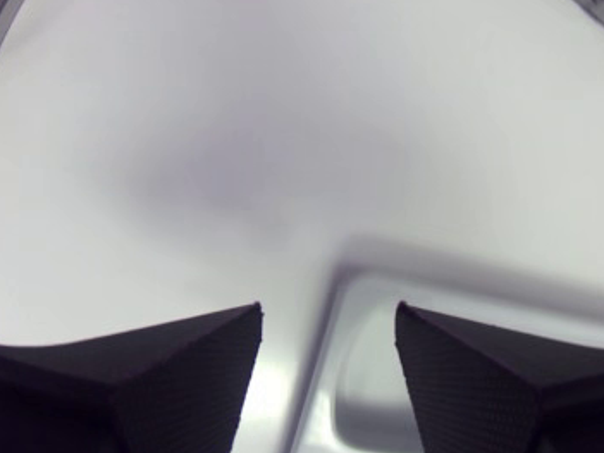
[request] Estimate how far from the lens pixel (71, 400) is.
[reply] 45 millimeters
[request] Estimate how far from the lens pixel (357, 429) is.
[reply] 172 millimeters
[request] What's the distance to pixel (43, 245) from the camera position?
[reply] 181 millimeters
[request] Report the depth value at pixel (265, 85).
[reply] 193 millimeters
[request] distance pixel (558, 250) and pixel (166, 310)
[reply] 227 millimeters
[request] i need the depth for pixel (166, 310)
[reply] 185 millimeters
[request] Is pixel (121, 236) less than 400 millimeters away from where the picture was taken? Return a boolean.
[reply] True
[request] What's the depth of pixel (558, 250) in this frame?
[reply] 203 millimeters
